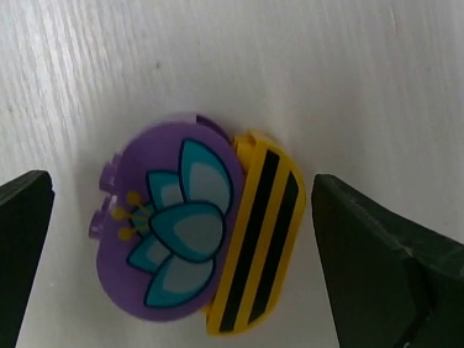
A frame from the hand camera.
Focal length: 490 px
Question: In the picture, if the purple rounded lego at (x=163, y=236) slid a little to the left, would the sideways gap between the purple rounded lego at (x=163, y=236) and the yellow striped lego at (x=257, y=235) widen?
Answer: yes

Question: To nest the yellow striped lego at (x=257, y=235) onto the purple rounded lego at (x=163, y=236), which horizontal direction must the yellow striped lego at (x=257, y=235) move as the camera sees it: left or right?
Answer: left

